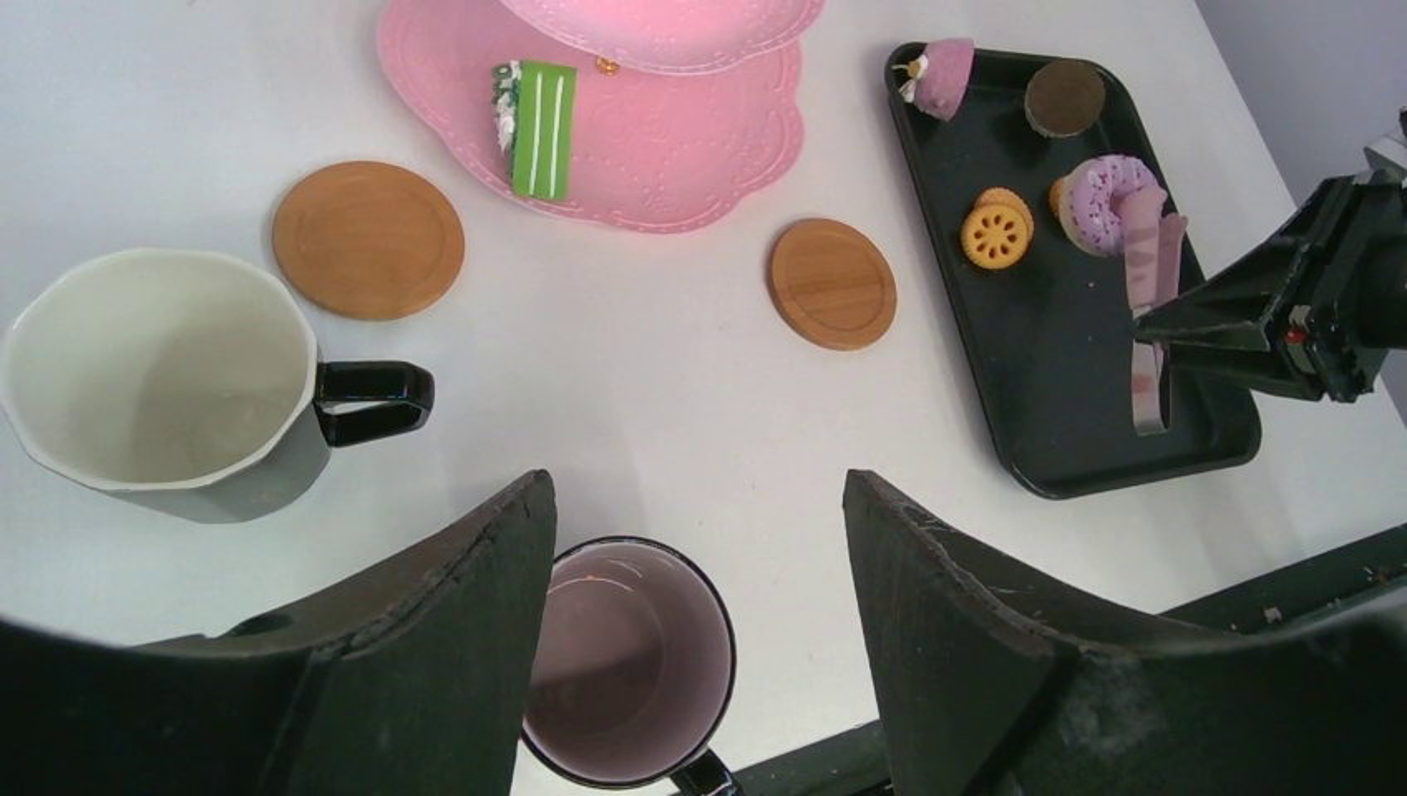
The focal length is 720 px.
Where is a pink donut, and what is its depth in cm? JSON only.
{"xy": [1105, 178], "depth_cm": 47.2}
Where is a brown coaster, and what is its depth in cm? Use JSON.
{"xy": [369, 232], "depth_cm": 36.4}
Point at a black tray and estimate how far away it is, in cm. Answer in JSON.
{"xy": [1037, 310], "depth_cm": 50.5}
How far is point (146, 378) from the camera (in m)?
0.275
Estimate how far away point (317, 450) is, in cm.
27.4
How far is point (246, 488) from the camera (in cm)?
24.1
